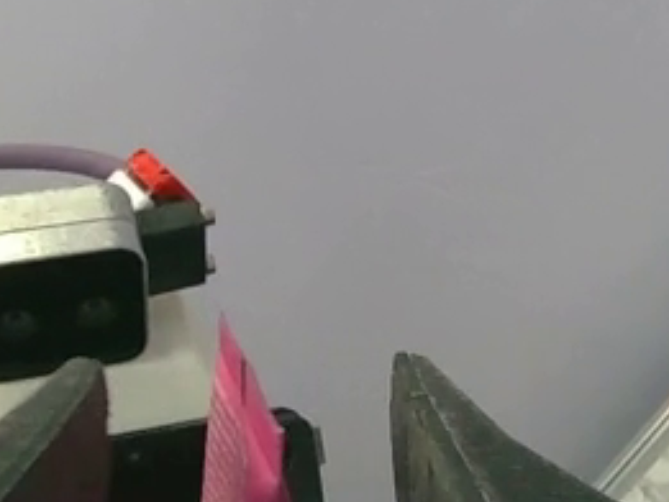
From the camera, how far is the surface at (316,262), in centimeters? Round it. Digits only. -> 63
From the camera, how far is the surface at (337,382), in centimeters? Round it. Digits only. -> 65
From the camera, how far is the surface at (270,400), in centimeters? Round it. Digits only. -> 64
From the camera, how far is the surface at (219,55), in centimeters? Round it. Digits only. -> 59
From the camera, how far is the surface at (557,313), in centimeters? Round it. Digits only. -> 68
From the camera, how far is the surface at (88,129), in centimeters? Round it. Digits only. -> 58
